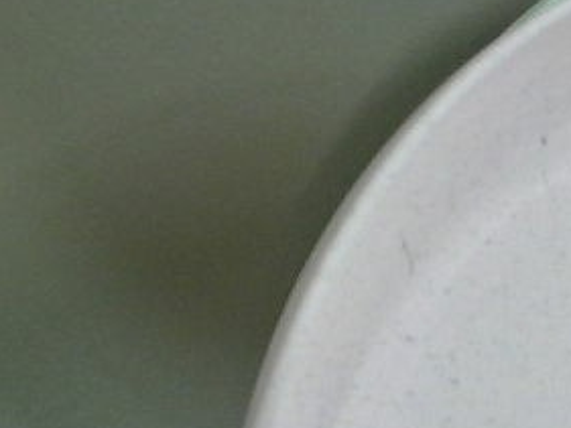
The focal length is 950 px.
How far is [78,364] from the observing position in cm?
24.6

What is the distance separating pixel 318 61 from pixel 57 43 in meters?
0.070

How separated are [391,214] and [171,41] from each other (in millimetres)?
84

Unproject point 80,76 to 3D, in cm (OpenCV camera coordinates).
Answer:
(-5.1, -3.4, 22.8)

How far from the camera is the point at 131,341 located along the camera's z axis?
250 millimetres

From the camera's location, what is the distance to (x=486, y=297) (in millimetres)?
205

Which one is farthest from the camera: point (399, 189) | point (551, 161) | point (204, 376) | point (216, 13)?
point (204, 376)

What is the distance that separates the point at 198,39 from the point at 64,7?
3.5 cm

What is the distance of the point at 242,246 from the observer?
10.05 inches

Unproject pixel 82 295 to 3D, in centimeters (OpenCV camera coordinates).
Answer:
(-5.2, 2.1, 24.2)

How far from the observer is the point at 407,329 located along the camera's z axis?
0.197 m

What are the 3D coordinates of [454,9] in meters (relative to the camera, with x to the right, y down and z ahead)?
(0.046, -0.056, 0.263)

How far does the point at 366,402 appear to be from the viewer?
194mm

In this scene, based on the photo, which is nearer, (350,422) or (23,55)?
(350,422)

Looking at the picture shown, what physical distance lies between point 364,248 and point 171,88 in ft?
0.271

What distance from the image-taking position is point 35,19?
0.221m

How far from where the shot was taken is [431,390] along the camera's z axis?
200 mm

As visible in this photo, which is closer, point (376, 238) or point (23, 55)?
point (376, 238)

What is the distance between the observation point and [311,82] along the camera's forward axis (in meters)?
0.252

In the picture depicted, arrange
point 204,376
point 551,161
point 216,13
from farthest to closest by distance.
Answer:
point 204,376 → point 216,13 → point 551,161

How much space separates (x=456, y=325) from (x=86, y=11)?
0.112 meters

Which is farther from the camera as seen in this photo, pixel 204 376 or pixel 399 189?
pixel 204 376

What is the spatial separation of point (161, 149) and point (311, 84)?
4.4 cm
